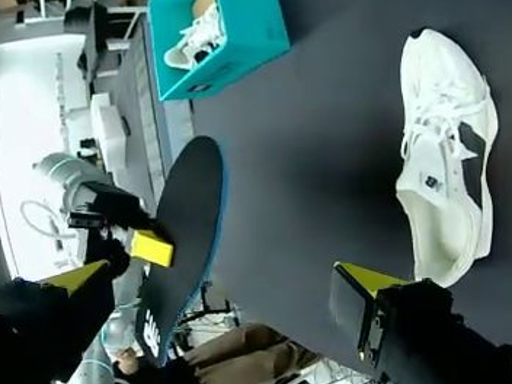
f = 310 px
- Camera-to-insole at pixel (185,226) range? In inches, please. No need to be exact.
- about 10 inches
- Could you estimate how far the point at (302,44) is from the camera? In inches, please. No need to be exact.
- about 19 inches
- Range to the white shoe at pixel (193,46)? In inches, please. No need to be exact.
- about 24 inches
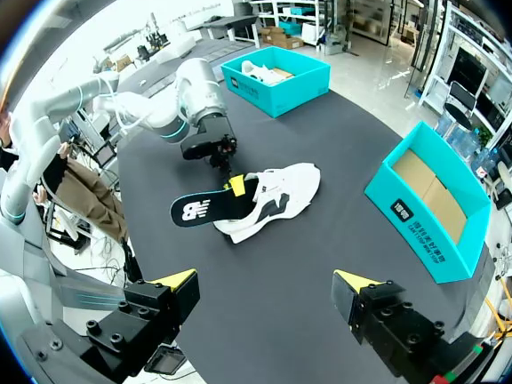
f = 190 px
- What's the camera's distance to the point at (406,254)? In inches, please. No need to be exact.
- about 14 inches
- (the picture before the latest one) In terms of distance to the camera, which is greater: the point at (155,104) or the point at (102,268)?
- the point at (155,104)
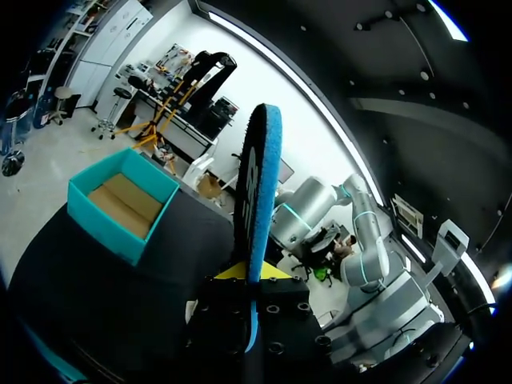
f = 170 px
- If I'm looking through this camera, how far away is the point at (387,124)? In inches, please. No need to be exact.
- about 91 inches
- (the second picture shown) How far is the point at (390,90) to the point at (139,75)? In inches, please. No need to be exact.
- about 126 inches
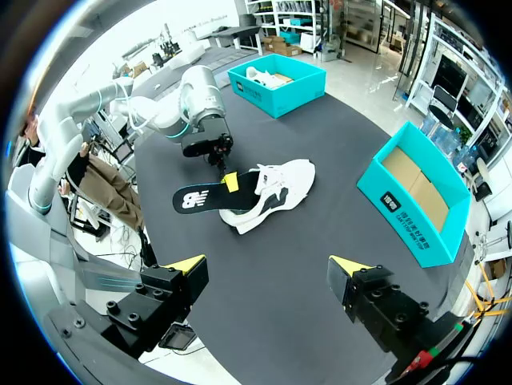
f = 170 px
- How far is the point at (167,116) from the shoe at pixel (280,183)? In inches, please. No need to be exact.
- about 14 inches
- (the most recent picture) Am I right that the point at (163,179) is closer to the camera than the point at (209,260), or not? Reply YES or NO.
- NO
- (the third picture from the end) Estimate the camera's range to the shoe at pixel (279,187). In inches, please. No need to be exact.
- about 16 inches
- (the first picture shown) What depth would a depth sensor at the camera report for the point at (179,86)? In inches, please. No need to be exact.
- about 25 inches
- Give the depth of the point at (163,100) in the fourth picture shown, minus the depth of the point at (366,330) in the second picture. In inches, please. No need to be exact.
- 11 inches
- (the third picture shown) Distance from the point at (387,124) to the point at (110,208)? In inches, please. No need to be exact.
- about 154 inches
